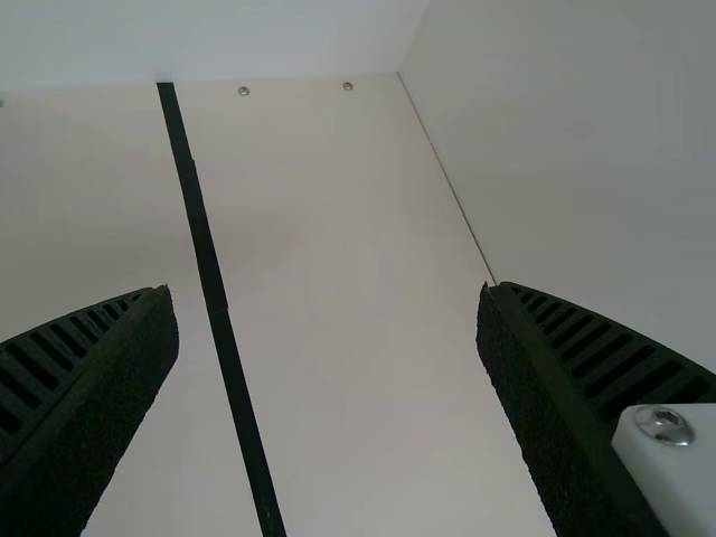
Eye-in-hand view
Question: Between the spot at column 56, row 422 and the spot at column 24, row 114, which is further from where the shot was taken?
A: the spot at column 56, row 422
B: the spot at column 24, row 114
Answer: B

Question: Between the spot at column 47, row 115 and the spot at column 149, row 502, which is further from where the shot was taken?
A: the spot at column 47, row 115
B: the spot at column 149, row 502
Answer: A

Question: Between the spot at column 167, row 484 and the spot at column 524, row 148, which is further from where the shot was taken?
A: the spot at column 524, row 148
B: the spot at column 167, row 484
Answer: A

